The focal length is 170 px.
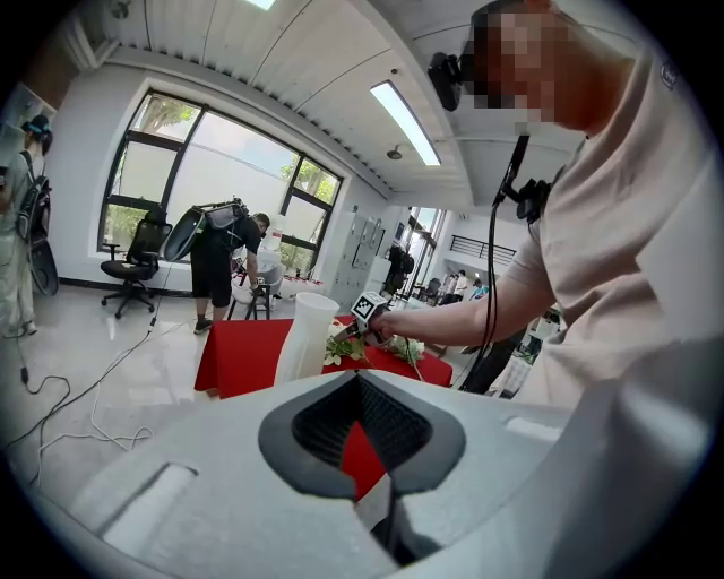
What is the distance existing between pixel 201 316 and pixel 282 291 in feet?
4.193

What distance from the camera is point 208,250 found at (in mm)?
1079

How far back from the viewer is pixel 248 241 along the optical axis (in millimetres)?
1299

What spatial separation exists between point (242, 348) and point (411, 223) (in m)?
4.945

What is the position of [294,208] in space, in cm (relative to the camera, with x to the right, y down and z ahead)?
(-113.6, -140.2, 280.3)

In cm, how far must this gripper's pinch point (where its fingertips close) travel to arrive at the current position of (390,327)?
38.6

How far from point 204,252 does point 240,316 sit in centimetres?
114.5

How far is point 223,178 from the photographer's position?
1831 mm

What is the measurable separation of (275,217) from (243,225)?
36.33 inches

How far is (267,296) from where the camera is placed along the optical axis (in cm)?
155.1

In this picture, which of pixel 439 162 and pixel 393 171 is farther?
pixel 393 171

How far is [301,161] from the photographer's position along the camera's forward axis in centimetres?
244.2

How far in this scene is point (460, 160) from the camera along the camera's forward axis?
1.611 meters

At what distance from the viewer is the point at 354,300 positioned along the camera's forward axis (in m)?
3.521

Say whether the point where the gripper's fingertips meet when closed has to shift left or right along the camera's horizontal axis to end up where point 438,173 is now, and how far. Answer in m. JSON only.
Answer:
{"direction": "right", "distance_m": 1.328}

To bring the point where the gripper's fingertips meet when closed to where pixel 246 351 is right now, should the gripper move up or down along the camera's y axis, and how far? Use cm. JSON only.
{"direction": "down", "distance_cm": 13.0}

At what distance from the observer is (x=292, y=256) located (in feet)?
10.341

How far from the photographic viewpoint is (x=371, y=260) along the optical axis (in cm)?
346.6

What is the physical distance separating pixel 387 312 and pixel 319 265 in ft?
9.802

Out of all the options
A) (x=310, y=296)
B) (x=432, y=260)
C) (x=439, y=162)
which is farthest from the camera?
(x=432, y=260)

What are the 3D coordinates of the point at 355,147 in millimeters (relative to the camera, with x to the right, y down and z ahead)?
(-41, -2352, 2416)

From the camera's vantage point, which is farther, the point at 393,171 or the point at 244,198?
the point at 393,171

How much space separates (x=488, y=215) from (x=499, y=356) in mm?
2314

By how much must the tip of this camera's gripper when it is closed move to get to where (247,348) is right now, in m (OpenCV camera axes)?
(-0.330, 0.127, 0.320)

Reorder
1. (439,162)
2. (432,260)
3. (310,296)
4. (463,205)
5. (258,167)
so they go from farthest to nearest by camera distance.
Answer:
(432,260), (463,205), (258,167), (439,162), (310,296)

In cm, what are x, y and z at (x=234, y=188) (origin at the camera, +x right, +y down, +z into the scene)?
(-182.9, -146.4, 200.4)

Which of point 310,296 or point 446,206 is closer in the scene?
point 310,296
